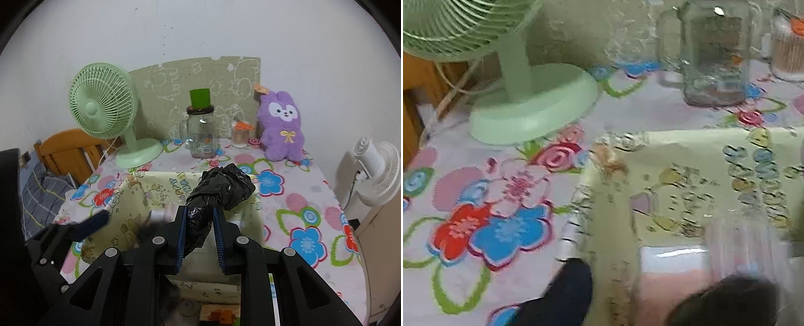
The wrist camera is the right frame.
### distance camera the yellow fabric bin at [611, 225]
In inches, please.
It's about 7.5 inches away.

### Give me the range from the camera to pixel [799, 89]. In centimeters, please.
Somewhere near 39.6 centimeters.

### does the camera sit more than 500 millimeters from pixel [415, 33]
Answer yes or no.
No.

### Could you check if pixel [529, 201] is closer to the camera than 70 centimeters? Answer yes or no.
Yes.

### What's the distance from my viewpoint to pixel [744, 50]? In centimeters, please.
Looks like 35.3 centimeters.

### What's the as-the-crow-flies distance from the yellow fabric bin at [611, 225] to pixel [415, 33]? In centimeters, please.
Somewhere around 26.1 centimeters.

